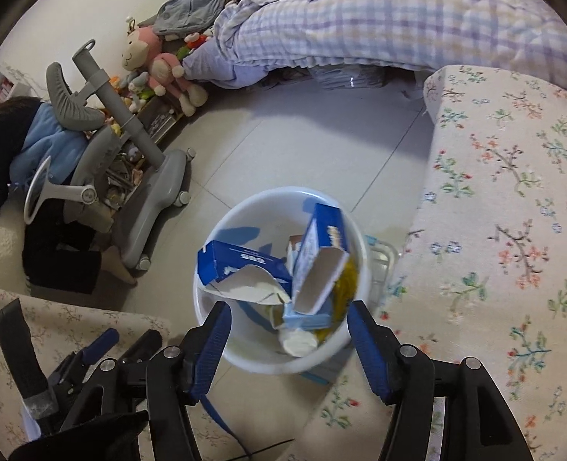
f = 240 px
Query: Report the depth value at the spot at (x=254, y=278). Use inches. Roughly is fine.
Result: 9 in.
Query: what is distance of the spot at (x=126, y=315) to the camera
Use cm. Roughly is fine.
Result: 43 cm.
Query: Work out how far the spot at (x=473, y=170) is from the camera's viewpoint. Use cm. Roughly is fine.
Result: 15 cm.
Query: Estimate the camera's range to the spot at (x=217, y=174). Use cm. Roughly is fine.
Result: 88 cm.
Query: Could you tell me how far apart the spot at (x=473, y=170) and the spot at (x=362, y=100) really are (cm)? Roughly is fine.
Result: 70 cm.
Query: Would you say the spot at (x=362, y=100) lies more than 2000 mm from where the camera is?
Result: No.
